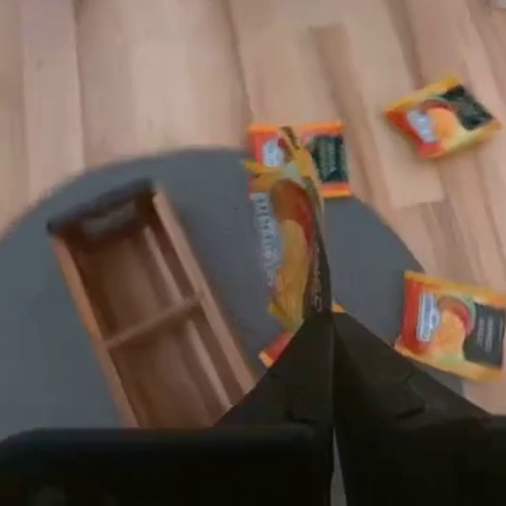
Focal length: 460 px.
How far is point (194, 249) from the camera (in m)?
0.341
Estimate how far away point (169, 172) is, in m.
0.357
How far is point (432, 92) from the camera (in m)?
0.372
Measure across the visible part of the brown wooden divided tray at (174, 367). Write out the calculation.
Real span ≈ 7.7 cm
Opposite edges: (92, 341), (207, 285)
Span in the image = √((207 − 92)² + (341 − 285)²) = 128 px
